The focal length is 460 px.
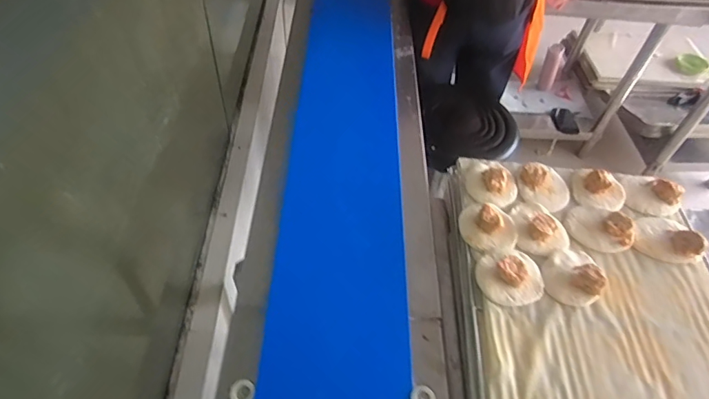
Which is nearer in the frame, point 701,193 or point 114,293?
point 114,293

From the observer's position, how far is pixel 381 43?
1.124 metres

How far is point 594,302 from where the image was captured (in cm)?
67.4

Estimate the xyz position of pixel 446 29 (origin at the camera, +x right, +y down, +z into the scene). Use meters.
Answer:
(0.241, -0.442, 1.186)

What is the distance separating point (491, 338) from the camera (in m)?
0.635

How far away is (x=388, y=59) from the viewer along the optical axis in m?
1.075

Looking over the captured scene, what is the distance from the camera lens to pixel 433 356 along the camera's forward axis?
0.643 meters

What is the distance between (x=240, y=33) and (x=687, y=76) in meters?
2.038

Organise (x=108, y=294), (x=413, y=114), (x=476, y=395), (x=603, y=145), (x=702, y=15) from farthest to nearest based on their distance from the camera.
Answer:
1. (x=603, y=145)
2. (x=702, y=15)
3. (x=108, y=294)
4. (x=413, y=114)
5. (x=476, y=395)

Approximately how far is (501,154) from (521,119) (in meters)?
0.980

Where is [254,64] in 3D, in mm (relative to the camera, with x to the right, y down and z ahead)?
(-380, -516, 1746)

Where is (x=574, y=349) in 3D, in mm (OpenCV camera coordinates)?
(303, 206, 635)

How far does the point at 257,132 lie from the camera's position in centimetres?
152.2

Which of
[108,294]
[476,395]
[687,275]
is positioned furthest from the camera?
[108,294]

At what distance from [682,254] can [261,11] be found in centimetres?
173.0

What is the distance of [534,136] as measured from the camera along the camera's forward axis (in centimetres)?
205.8

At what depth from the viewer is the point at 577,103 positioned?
2.083 meters

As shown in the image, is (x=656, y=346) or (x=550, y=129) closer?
(x=656, y=346)

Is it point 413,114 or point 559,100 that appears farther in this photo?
point 559,100

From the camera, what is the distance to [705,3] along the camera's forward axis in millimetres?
1417

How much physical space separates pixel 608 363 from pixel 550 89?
177.6 cm

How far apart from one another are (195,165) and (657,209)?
3.677 ft

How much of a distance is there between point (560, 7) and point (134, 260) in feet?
4.741
